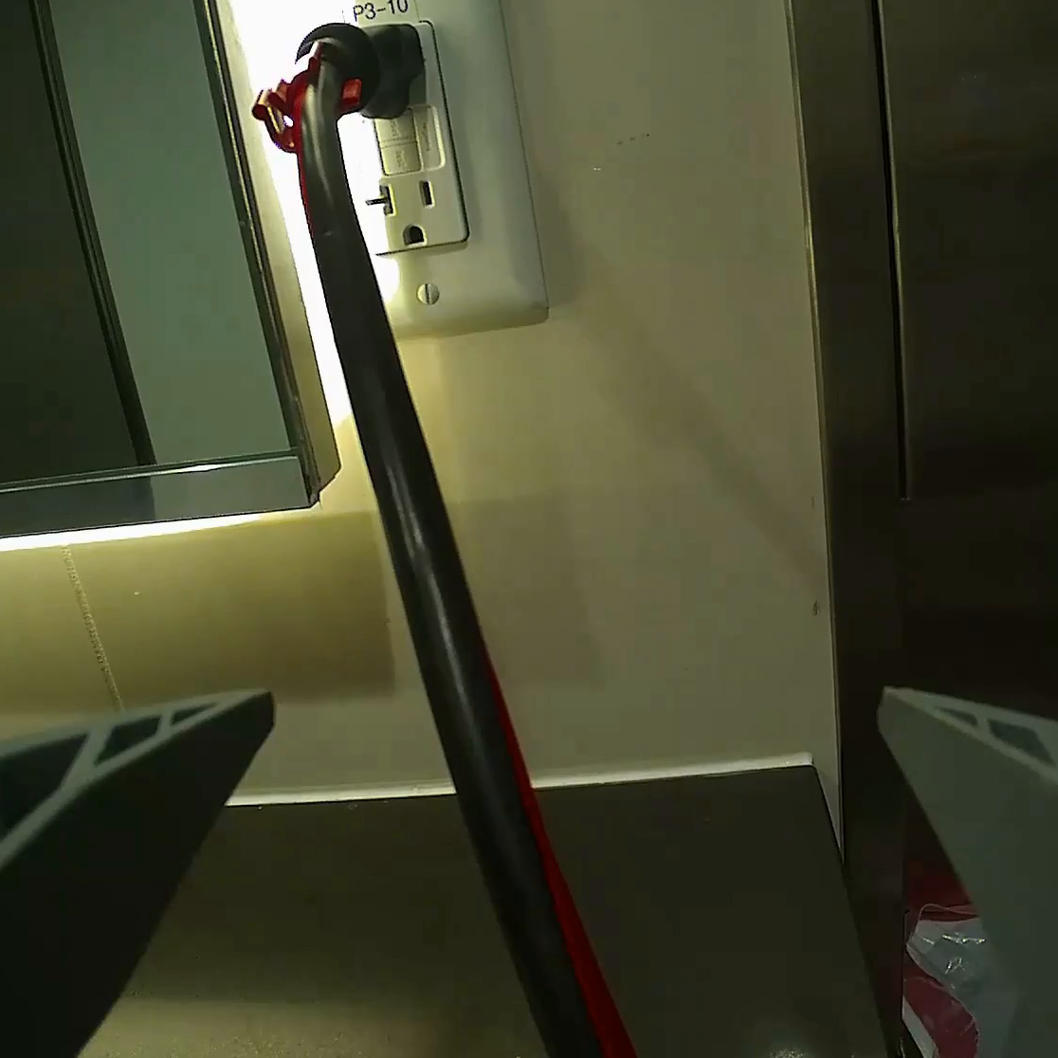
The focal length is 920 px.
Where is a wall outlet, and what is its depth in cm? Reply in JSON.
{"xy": [454, 139], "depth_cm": 27.9}
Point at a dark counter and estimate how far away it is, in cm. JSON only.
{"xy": [361, 1019], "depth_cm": 26.7}
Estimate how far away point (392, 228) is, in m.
0.288
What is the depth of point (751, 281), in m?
0.293
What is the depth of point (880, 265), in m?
0.284
